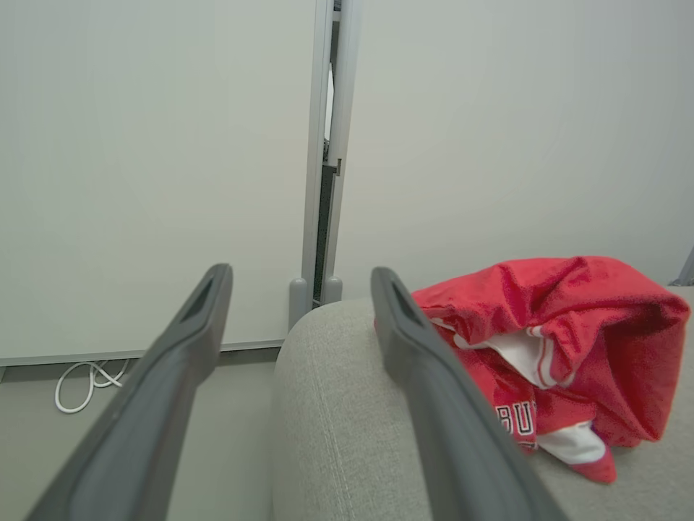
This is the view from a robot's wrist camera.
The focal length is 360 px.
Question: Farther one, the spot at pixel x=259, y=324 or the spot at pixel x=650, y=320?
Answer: The spot at pixel x=259, y=324 is more distant.

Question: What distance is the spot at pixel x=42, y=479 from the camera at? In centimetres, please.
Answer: The spot at pixel x=42, y=479 sits about 52.0 cm away.

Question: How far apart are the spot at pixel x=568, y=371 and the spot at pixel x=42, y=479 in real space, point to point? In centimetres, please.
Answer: Roughly 77.2 cm in a straight line.

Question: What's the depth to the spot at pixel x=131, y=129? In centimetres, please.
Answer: That's 56.5 cm.

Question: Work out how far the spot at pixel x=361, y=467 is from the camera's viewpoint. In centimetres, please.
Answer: Approximately 27.3 cm.

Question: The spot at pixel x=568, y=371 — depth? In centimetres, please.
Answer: I'd say 24.1 cm.

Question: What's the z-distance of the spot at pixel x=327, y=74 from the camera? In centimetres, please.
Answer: About 63.1 cm from the camera.

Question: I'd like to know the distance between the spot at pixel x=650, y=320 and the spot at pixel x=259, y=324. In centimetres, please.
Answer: Close to 69.4 cm.

